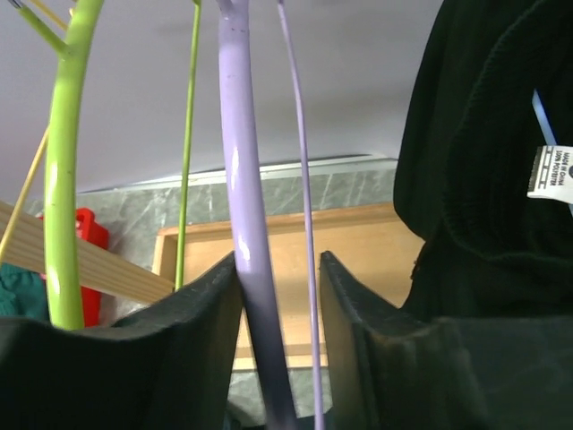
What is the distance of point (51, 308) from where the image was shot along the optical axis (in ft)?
0.405

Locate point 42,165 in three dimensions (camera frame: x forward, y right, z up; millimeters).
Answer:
(665, -481, 92)

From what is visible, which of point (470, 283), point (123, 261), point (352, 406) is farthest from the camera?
point (123, 261)

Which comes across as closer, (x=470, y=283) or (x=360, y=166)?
(x=470, y=283)

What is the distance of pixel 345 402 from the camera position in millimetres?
69

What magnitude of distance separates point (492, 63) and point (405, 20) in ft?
0.866

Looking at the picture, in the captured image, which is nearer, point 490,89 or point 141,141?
point 490,89

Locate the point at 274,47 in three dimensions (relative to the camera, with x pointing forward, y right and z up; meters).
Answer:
(0.442, -0.024, 0.210)

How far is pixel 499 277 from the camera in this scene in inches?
9.80

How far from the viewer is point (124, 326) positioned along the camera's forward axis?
0.070 metres

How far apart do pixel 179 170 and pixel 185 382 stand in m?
0.687

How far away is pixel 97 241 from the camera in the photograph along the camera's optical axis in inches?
25.59

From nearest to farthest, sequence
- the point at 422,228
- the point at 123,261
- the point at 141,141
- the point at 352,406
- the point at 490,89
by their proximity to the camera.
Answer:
the point at 352,406, the point at 490,89, the point at 123,261, the point at 422,228, the point at 141,141

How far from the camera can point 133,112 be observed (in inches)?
21.41

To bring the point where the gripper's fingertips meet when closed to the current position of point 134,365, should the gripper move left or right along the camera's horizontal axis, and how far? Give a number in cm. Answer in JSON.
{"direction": "left", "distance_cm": 1.8}

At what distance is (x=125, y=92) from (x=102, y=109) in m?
0.061

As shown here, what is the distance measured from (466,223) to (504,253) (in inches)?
2.04

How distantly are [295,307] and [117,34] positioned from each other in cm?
44.7

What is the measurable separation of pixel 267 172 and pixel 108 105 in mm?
293

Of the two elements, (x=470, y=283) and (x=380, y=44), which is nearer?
(x=470, y=283)

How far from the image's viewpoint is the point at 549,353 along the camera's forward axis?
0.031 m

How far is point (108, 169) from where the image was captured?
695mm

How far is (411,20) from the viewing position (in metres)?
0.406

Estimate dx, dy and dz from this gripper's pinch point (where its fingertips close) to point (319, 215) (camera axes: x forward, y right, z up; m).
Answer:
(0.429, 0.047, 0.015)

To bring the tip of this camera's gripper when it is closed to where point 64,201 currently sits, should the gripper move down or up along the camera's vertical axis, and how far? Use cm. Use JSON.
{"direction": "up", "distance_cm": 2.3}

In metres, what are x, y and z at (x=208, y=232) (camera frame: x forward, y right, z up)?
(0.615, -0.150, -0.033)

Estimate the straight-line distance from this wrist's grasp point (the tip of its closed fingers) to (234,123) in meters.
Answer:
0.059
